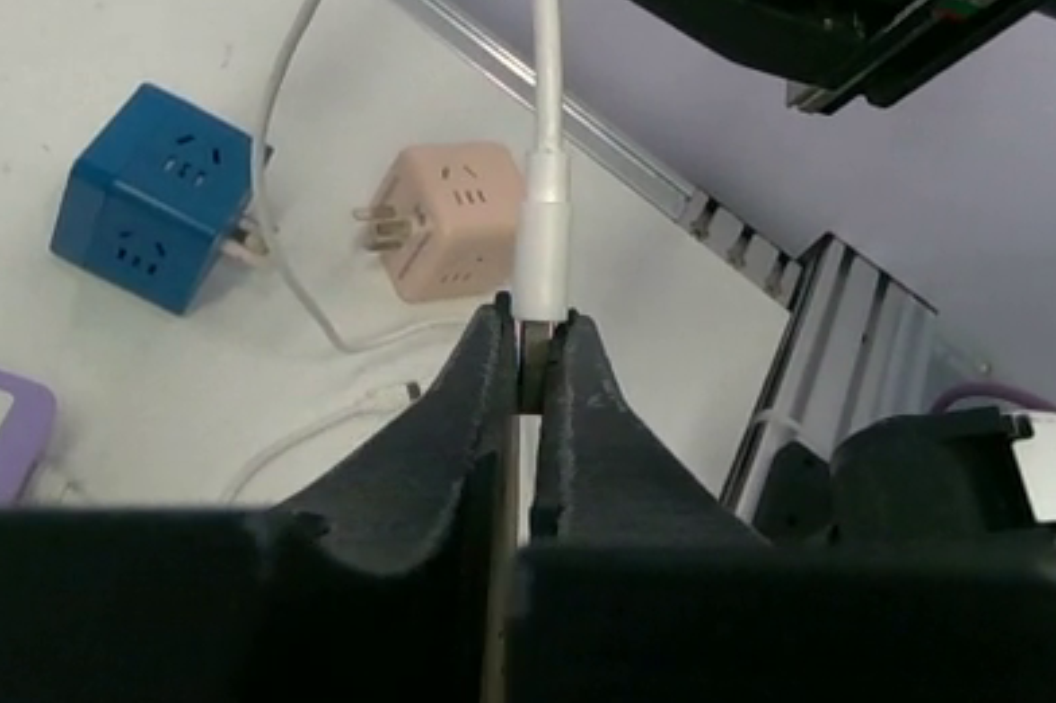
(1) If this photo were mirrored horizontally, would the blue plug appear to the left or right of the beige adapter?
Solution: right
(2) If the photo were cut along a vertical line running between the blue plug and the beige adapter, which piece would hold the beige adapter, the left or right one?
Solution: right
